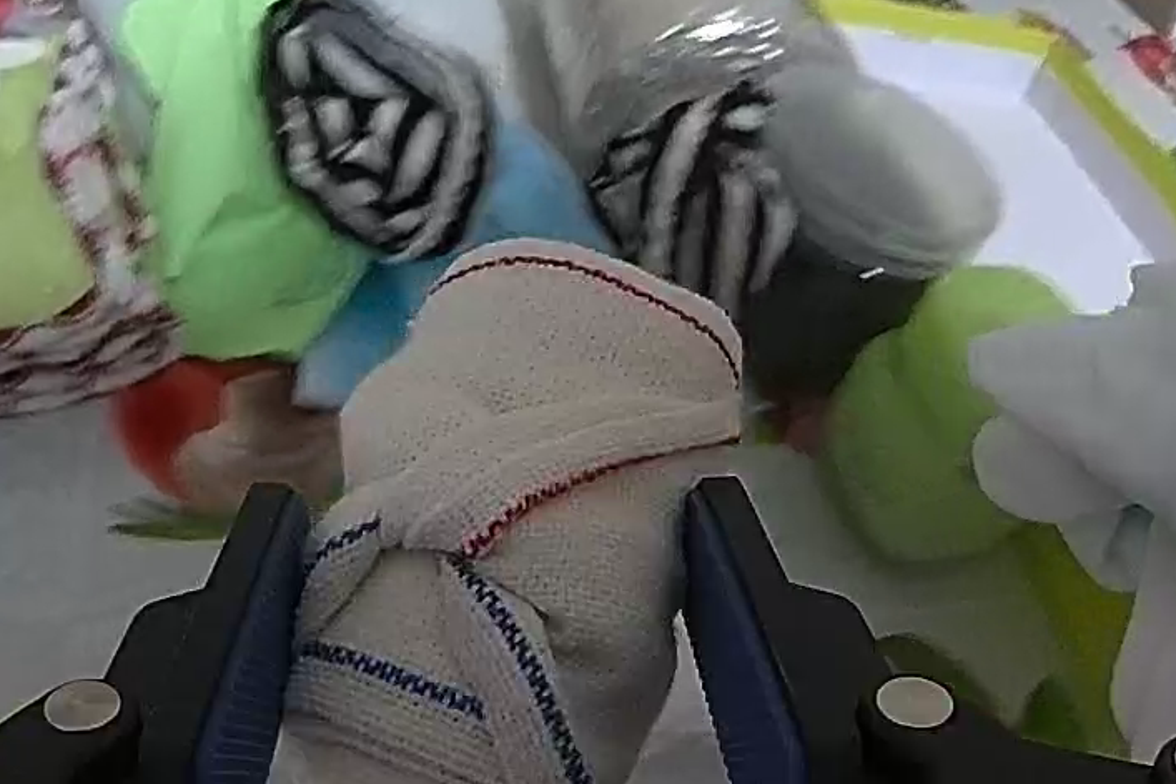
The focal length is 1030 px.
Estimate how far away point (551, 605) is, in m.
0.099
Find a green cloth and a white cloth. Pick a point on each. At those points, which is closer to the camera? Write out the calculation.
Green cloth: at (253, 272), depth ≈ 24.3 cm
White cloth: at (493, 586), depth ≈ 9.9 cm
Compare the depths: 9.9 < 24.3
Closer to the camera: white cloth
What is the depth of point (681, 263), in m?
0.229
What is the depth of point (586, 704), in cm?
10.0
